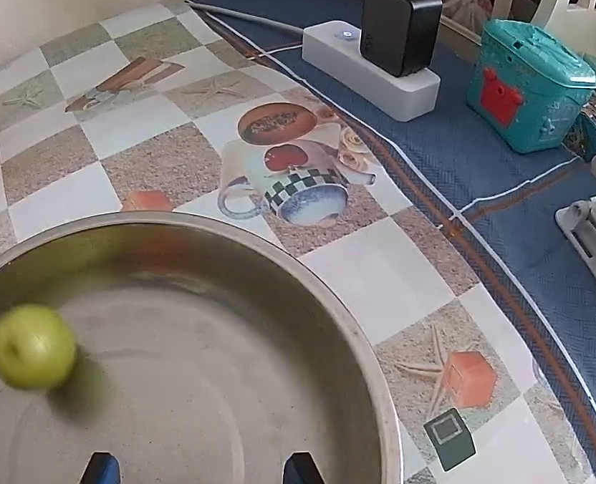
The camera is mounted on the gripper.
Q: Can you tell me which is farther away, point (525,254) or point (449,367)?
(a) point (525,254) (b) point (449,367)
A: a
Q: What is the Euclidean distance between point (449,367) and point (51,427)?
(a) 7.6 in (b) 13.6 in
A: a
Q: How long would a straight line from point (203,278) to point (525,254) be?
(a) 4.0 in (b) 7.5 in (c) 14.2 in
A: b
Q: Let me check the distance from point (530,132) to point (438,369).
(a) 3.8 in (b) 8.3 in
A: b
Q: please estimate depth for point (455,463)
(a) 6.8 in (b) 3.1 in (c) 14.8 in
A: a
